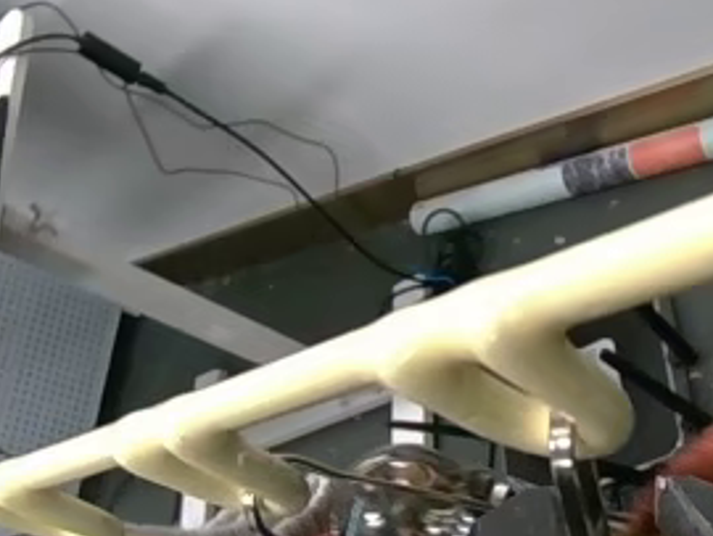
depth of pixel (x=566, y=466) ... 0.088 meters
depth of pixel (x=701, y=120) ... 1.192 meters
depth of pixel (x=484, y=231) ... 1.393 meters
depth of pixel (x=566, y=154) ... 1.320 meters
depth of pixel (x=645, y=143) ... 1.206 meters
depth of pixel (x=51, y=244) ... 1.110 meters
